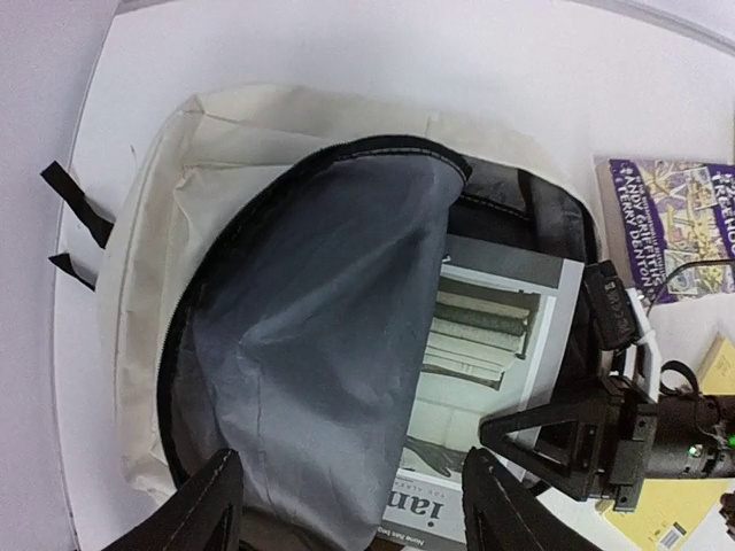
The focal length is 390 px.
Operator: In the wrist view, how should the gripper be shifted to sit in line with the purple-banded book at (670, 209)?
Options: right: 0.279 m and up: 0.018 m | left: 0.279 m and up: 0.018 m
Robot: right: 0.279 m and up: 0.018 m
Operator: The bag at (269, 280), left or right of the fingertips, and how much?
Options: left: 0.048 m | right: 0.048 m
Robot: left: 0.048 m
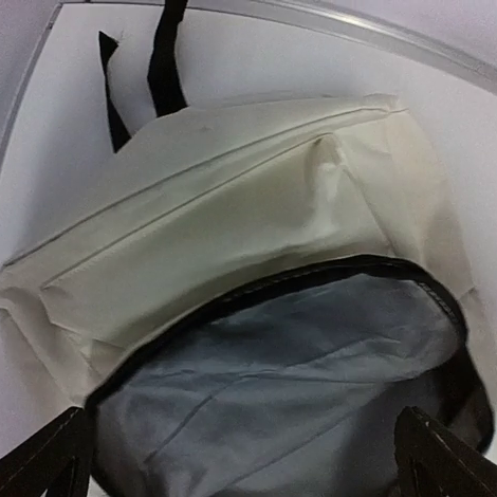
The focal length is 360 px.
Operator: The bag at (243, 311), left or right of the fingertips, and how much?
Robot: Left: 0.003 m
